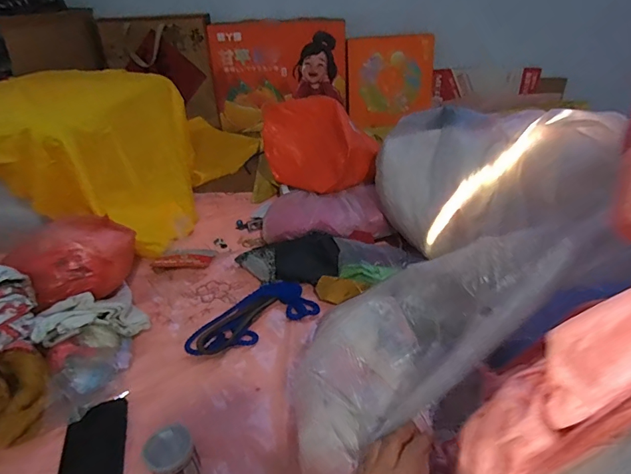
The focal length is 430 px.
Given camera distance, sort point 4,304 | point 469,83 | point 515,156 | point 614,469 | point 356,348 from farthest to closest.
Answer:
1. point 469,83
2. point 515,156
3. point 4,304
4. point 356,348
5. point 614,469

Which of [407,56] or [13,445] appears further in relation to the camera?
[407,56]

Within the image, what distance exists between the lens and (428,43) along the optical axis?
1.436 metres

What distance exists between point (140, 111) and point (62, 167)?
24.6cm

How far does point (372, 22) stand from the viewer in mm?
1619

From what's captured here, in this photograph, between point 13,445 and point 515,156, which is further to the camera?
point 515,156

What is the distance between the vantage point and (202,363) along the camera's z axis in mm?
682

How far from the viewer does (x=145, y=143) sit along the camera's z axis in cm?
96.2

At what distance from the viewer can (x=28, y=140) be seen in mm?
758

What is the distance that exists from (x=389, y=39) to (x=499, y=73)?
46.2 cm

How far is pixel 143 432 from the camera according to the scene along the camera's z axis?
23.07 inches

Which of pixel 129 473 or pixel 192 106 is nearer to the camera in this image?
pixel 129 473

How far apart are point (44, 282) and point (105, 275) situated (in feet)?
0.263

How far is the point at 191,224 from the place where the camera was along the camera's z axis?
3.238ft

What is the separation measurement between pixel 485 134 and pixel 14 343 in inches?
32.01

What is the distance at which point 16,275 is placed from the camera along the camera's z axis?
2.042ft

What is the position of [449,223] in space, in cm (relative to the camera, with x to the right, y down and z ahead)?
(23.9, -2.4, 76.8)

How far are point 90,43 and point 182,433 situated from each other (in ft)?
4.475

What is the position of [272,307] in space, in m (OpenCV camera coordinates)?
(-0.074, 0.125, 0.764)

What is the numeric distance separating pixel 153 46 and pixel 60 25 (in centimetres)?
27.0

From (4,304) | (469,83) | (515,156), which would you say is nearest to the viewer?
(4,304)

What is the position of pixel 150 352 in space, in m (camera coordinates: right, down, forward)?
(-0.262, 0.184, 0.696)

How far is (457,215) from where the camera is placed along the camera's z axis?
761 millimetres
